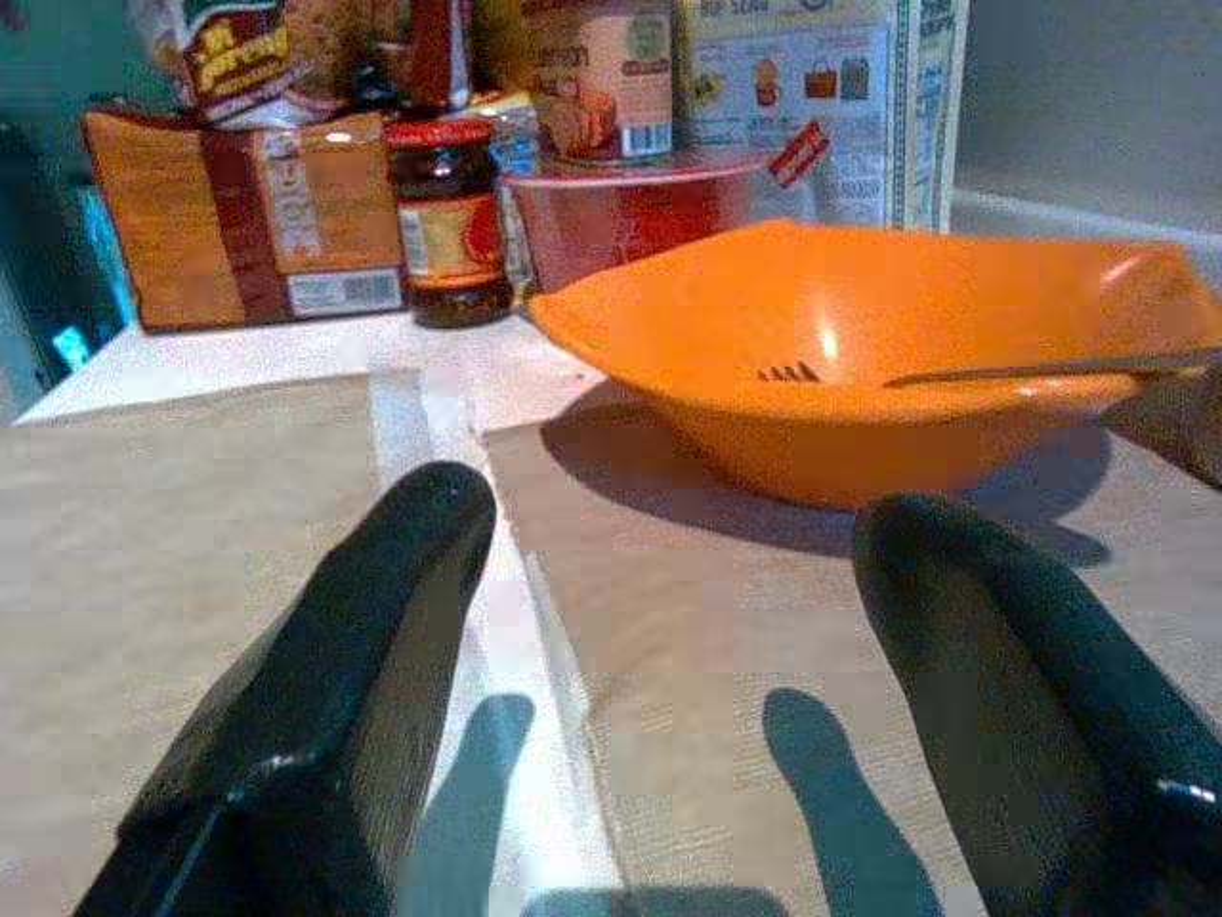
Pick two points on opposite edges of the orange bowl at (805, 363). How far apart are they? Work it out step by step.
True size ≈ 13.5 cm
Edge pixels: (565, 350), (1138, 383)
Size in pixels = √((1138 - 565)² + (383 - 350)²) = 574 px
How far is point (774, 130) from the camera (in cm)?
43.6
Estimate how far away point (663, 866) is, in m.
0.135
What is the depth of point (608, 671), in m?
0.179
